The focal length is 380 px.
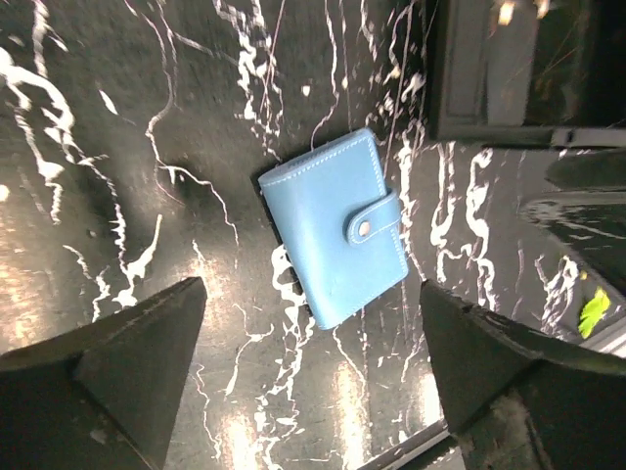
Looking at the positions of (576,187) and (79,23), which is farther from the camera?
(576,187)

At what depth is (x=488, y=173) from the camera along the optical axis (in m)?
0.307

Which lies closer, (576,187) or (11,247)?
(11,247)

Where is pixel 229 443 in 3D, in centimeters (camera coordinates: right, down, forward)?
(-5.5, 13.1, 24.3)

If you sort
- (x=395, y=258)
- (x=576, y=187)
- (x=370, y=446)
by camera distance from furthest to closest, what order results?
(x=370, y=446) → (x=395, y=258) → (x=576, y=187)

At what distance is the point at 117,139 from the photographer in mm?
178

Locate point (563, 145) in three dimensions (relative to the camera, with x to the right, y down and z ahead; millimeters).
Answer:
(143, -53, 216)

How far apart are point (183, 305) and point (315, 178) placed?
113 millimetres

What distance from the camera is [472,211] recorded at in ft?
1.009

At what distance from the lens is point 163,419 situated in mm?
112

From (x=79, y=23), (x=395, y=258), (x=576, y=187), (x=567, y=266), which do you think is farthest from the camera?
(x=567, y=266)

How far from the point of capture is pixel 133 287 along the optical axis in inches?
7.69

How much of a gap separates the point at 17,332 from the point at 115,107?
114mm

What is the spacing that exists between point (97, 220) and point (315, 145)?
0.124 metres

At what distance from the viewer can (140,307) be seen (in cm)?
10.7

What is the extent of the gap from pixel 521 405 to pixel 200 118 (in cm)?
18.1

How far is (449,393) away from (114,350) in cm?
9.5

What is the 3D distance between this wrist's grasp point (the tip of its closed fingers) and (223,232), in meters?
0.083

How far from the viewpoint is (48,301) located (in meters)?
0.178

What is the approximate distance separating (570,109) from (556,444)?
0.313 m

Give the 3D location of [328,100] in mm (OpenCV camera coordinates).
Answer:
(8, -82, 226)

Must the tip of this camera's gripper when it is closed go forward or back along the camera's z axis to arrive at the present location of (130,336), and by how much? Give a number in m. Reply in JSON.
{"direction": "back", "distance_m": 0.059}

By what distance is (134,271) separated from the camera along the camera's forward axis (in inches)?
7.64

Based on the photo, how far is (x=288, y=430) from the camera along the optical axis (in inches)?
10.39

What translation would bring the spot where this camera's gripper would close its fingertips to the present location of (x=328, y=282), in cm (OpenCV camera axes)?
(1.0, 0.7, 8.3)

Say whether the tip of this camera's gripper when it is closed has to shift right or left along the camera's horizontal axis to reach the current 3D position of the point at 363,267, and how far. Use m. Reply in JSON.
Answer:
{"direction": "right", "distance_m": 0.033}

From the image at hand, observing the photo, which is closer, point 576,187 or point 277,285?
point 576,187
